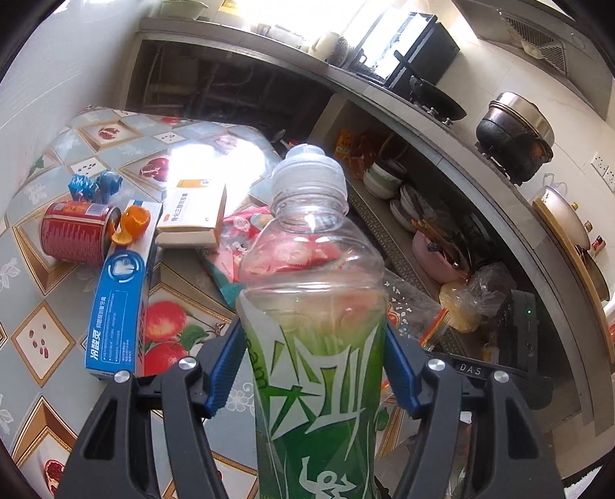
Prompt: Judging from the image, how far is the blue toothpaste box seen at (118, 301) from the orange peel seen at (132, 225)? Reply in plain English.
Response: distance from the blue toothpaste box seen at (118, 301) to the orange peel seen at (132, 225) is roughly 74 mm

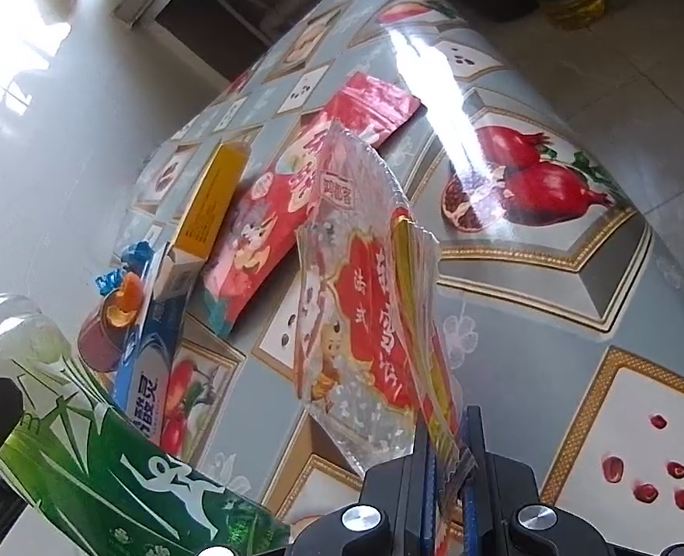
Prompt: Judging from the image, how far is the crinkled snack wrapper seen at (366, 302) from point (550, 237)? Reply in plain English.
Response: distance from the crinkled snack wrapper seen at (366, 302) to point (550, 237) is roughly 82 mm

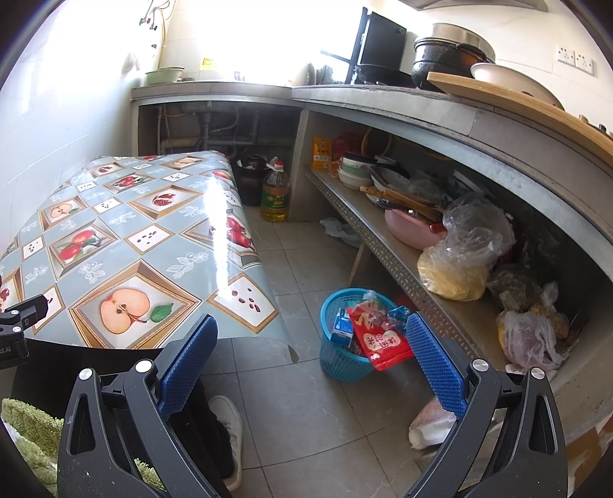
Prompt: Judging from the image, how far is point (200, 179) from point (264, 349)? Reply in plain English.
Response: distance from point (200, 179) to point (264, 349) is roughly 536 mm

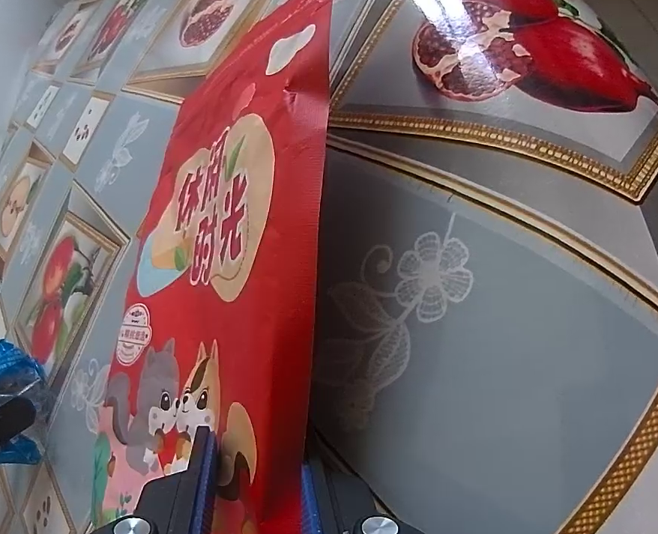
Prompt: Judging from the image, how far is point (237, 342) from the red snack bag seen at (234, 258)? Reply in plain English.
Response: distance from point (237, 342) to the red snack bag seen at (234, 258) is roughly 22 mm

